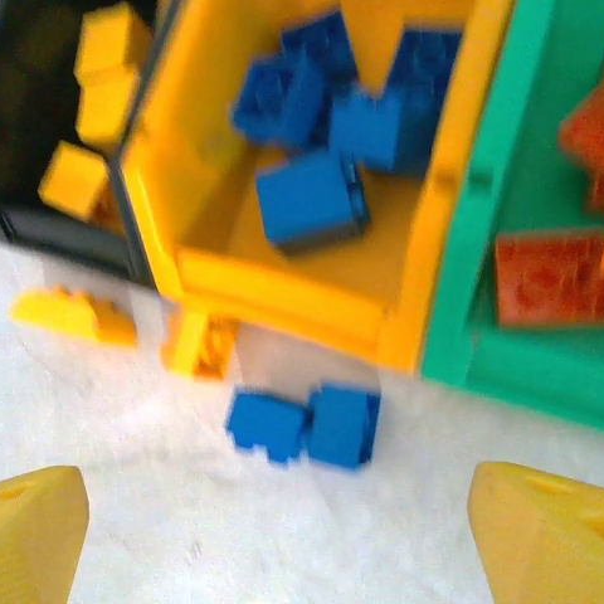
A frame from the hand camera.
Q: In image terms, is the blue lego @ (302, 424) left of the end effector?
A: No
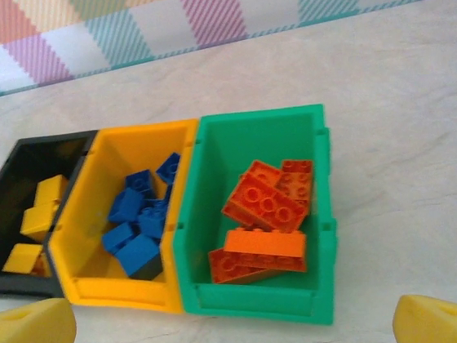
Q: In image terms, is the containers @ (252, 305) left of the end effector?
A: No
